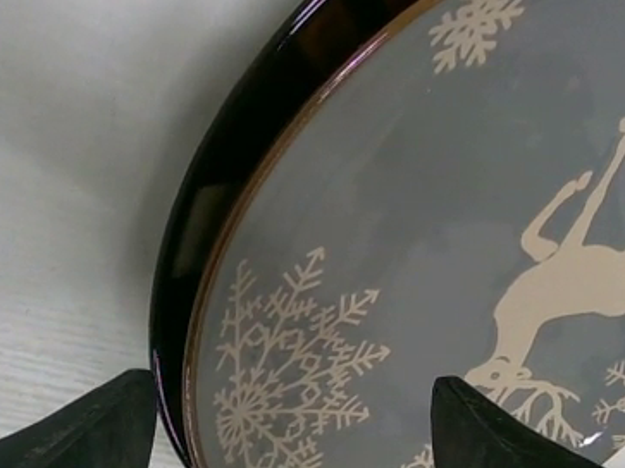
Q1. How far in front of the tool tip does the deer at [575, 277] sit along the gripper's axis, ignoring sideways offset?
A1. Roughly 6.9 cm

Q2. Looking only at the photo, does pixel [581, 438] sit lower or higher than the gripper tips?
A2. Lower

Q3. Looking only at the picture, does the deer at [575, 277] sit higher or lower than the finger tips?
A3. Higher

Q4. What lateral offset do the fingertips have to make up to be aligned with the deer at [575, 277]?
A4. 9.2 cm right

